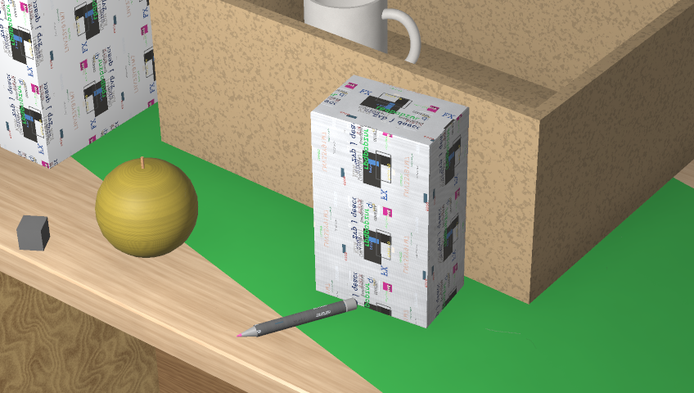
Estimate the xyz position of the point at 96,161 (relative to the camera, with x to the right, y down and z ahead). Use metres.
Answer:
(-0.225, -0.031, 1.515)

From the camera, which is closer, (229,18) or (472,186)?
(472,186)

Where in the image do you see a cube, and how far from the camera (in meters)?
(33, 232), 1.394 meters

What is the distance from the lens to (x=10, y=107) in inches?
58.99

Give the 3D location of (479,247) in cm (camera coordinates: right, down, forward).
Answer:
(10.5, 4.1, 134.1)

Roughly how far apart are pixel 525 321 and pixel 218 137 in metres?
0.340

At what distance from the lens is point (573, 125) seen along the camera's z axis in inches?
50.66

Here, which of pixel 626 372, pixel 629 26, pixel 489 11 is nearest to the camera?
pixel 626 372

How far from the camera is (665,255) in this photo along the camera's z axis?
138.6 cm

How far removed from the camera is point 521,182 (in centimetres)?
127.9

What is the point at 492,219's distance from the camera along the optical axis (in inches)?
51.85

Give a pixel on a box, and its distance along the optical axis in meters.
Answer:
(389,198), 1.261 meters

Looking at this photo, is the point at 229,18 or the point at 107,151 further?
the point at 107,151

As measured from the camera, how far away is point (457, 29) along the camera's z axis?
1.645 meters

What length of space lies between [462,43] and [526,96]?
0.315 feet

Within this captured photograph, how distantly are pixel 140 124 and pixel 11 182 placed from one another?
14.0 centimetres

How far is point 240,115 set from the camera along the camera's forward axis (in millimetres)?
1455

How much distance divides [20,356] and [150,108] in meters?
0.591

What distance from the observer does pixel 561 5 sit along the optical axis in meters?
1.551
